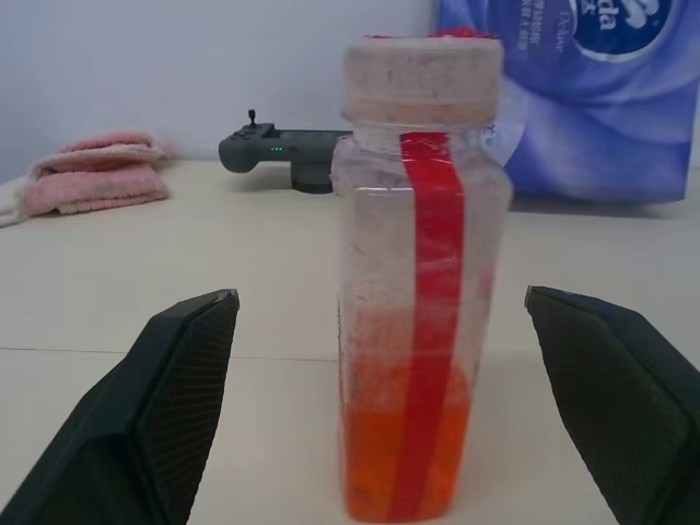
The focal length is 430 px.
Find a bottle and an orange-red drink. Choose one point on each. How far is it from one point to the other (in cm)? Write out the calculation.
Bottle: pixel (421, 317), depth ≈ 11.2 cm
Orange-red drink: pixel (399, 461), depth ≈ 13.5 cm
Offset across the image ≈ 4.8 cm
Depth offset = 13.5 − 11.2 = 2.3 cm
Total distance = √(offset across the image² + depth offset²) = √(4.8² + 2.3²) = 5.3 cm
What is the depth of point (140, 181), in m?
0.44
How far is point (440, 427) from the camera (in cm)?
13.0
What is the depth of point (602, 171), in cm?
38.6
